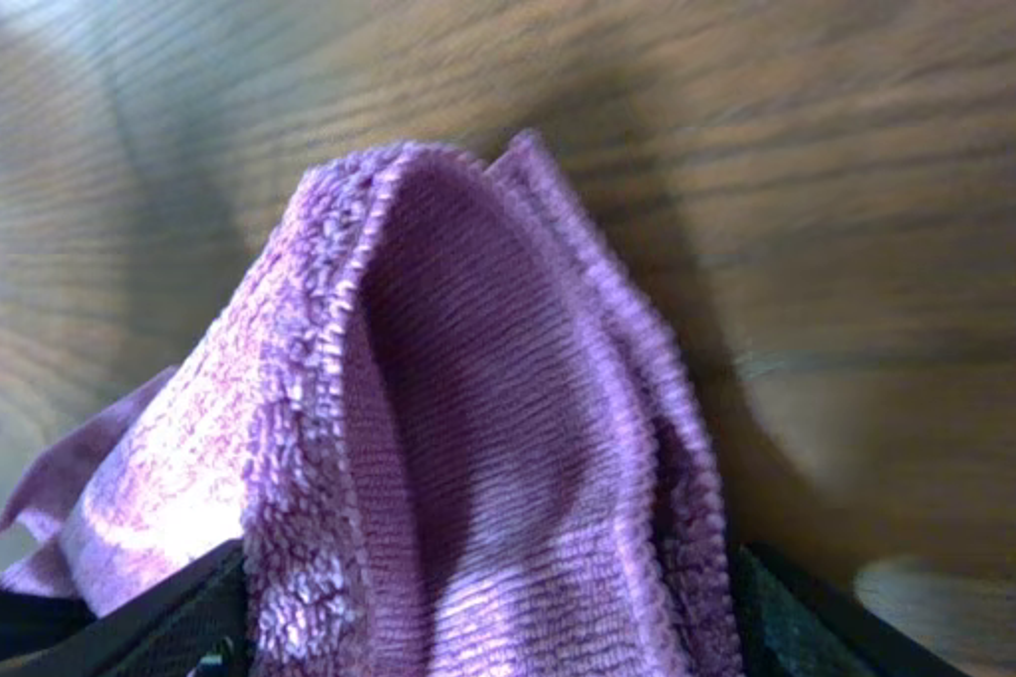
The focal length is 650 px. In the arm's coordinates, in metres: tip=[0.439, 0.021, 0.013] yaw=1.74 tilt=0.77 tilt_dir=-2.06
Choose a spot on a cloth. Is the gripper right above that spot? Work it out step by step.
Cloth: pixel (421, 423)
Spot straight below the gripper: (509, 582)
Offset right in the image ≈ -0.017 m
Offset up in the image ≈ 0.023 m
Image right, in the arm's axes = (cos(yaw), sin(yaw)) = (cos(1.74), sin(1.74)) = (-0.168, 0.986)
Image up, in the arm's axes = (-sin(yaw), cos(yaw)) = (-0.986, -0.168)
Move = offset right * image right + offset up * image up = -0.017 * (-0.168, 0.986) + 0.023 * (-0.986, -0.168) = (-0.020, -0.021) m
Goal = tip + move = (0.439, 0.021) + (-0.020, -0.021) = (0.419, 0.000) m
Length of the move = sqrt((-0.020)^2 + (-0.021)^2) = 0.029 m
Lined up (within 0.02 m)? 0.029 >= 0.02, so no
